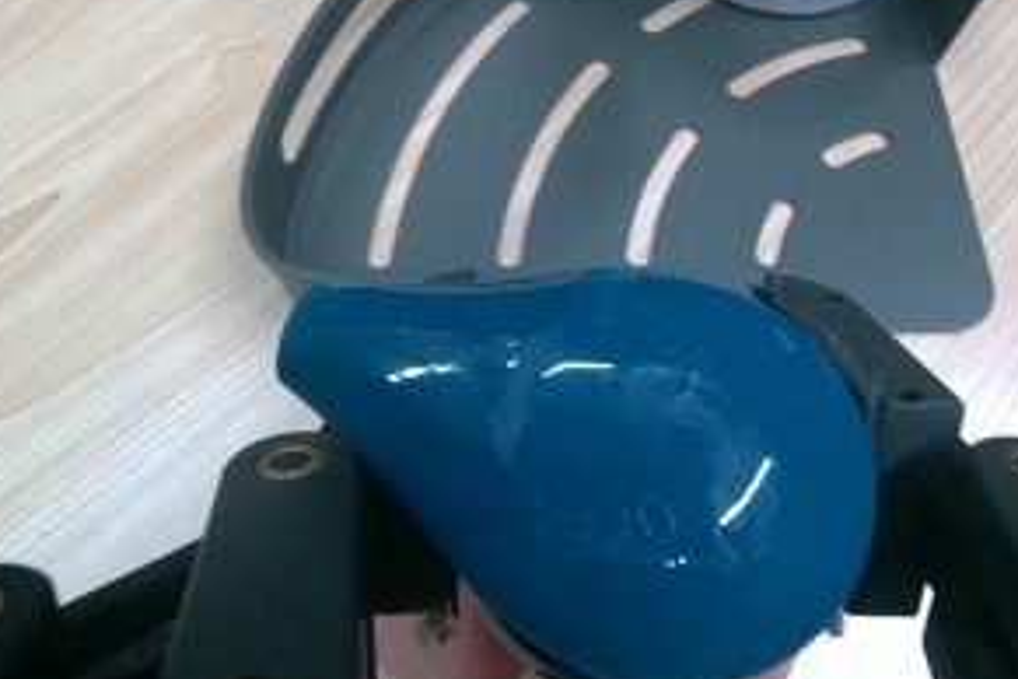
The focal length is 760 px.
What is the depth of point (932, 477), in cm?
7.9
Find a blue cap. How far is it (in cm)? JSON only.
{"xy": [620, 470], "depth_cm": 7.1}
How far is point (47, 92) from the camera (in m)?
0.260
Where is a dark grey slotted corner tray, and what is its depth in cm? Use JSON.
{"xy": [890, 243], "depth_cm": 24.3}
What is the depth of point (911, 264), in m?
0.240
